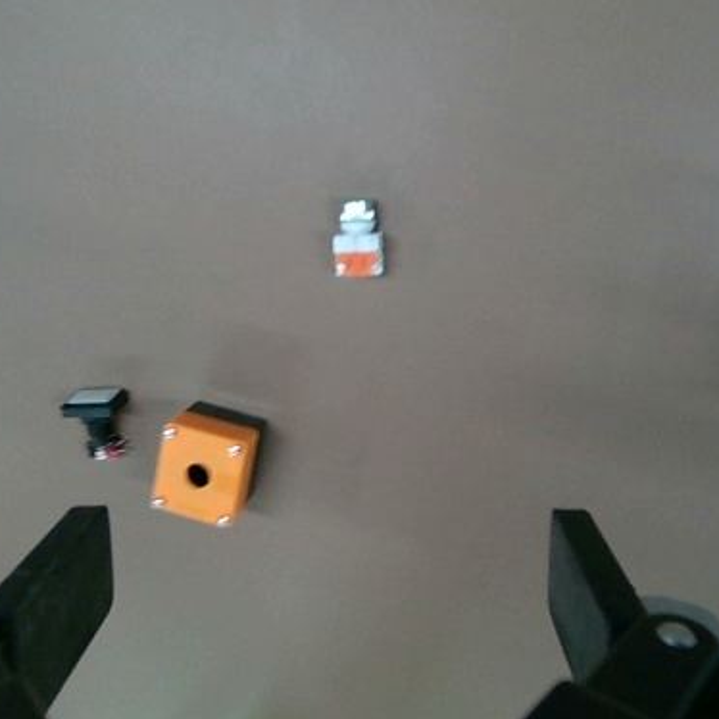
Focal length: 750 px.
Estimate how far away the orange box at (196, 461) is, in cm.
62.8
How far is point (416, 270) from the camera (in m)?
0.632
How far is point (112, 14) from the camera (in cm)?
64.1
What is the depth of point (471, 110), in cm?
60.8
